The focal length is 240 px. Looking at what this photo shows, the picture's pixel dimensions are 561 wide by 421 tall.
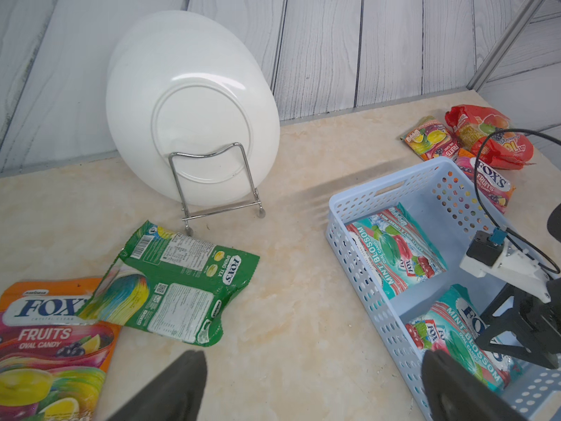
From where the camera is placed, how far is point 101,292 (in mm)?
302

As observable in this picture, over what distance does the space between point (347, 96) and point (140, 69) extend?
42.4cm

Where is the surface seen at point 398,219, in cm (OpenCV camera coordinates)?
(20.4, 1.4, 38.2)

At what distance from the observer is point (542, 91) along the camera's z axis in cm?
54.1

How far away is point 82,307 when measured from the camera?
0.290m

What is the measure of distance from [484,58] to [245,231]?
0.806 meters

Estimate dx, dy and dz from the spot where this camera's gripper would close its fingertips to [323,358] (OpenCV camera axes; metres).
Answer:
(0.046, 0.126, 0.202)

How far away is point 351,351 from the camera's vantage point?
0.299 meters

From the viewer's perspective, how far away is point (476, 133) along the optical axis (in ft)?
1.488

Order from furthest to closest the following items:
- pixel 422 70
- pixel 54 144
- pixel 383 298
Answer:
pixel 422 70 > pixel 54 144 > pixel 383 298

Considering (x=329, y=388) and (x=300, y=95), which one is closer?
(x=329, y=388)

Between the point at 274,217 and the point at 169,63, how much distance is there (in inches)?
8.98

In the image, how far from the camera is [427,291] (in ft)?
1.115

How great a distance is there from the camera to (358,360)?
293mm

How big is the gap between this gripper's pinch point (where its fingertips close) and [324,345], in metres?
0.243

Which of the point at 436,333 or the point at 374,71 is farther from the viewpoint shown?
the point at 374,71

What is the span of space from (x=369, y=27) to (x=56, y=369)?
65.1cm

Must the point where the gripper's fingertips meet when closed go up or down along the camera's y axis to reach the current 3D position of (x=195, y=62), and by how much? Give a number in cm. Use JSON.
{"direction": "up", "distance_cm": 20.2}

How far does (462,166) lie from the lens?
0.438 meters

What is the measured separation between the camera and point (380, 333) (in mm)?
301

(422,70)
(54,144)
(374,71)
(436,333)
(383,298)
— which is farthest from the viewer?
(422,70)

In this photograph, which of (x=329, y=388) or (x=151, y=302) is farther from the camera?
(x=151, y=302)

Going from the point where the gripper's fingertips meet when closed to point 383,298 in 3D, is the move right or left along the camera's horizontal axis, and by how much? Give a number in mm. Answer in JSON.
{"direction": "right", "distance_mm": 109}

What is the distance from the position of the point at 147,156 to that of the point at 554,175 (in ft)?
2.744

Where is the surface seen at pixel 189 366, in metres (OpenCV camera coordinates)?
(-0.031, 0.050, 0.083)

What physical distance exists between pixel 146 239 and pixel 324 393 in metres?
0.301

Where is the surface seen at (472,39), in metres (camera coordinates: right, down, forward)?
(0.488, -0.407, 0.566)
